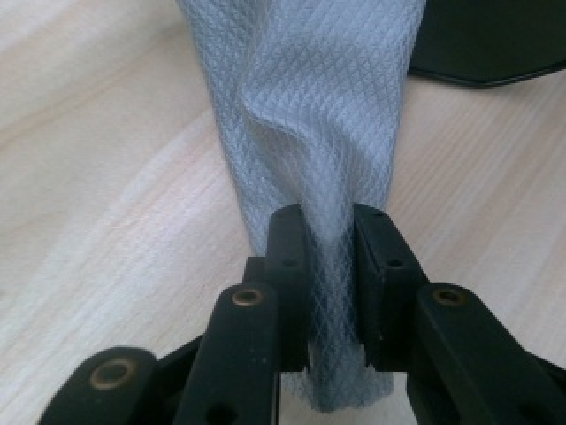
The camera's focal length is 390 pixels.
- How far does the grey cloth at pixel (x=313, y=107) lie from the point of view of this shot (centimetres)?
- Roughly 9.3 cm.
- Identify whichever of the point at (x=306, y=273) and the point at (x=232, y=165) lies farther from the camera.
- The point at (x=232, y=165) lies farther out.
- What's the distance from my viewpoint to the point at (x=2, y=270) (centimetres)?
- Roughly 11.3 cm from the viewpoint.
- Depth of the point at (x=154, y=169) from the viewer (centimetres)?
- Maybe 12.4 cm.
